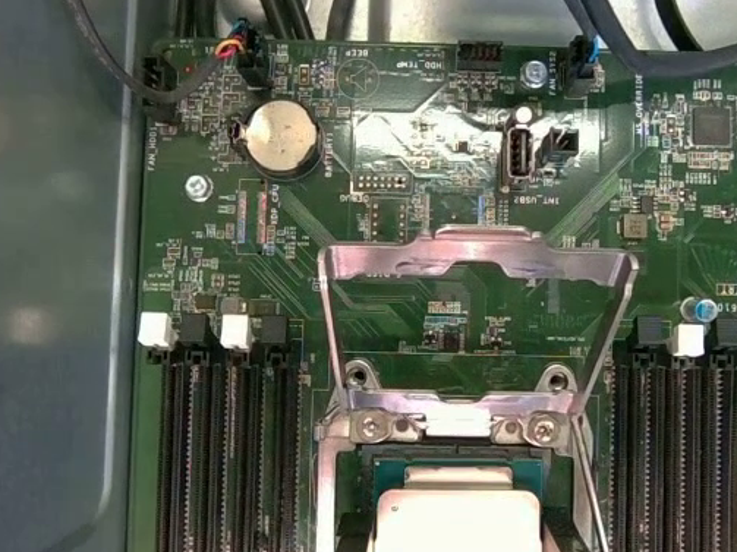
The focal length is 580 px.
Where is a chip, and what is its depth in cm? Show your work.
Pixel: (711, 120)
Endpoints: (712, 106), (712, 145)
Apparent span = 145 - 106 = 39 px
True span ≈ 1.2 cm
Distance from the camera = focal length × true span / apparent span = 580 × 1.2 / 39 = 17.8 cm
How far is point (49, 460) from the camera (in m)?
0.129
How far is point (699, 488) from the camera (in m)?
0.158
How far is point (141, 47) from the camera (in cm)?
16.1
